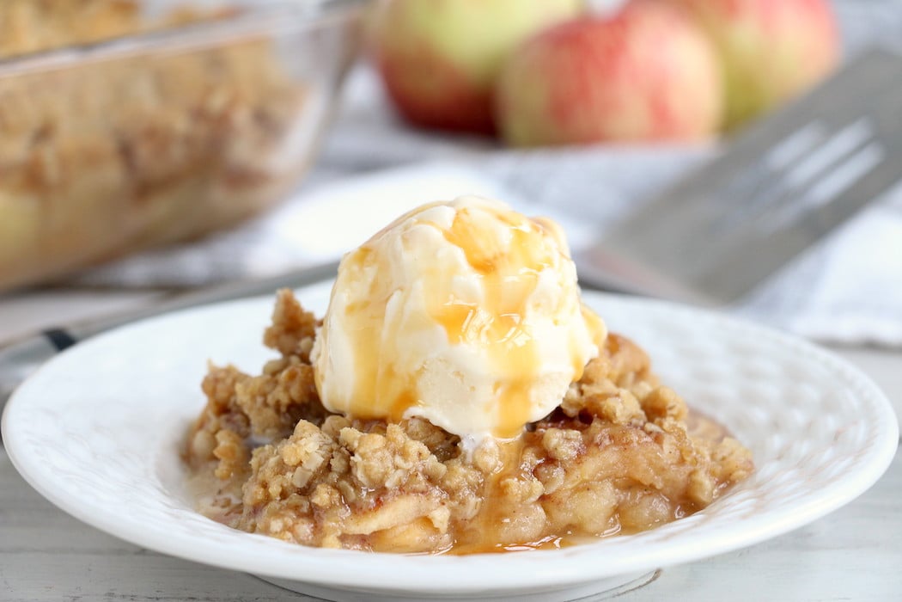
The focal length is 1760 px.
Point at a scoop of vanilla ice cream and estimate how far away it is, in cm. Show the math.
Pixel: (455, 322)
Opposite edges: (314, 348), (577, 297)
Apparent size = √((577 − 314)² + (348 − 297)²) = 268 px
Real size ≈ 5.5 cm
Distance = focal length × real size ÷ apparent size = 1760 × 5.5 ÷ 268 = 36.1 cm
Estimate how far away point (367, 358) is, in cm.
36.2
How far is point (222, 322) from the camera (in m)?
0.45
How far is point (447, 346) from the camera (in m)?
0.36
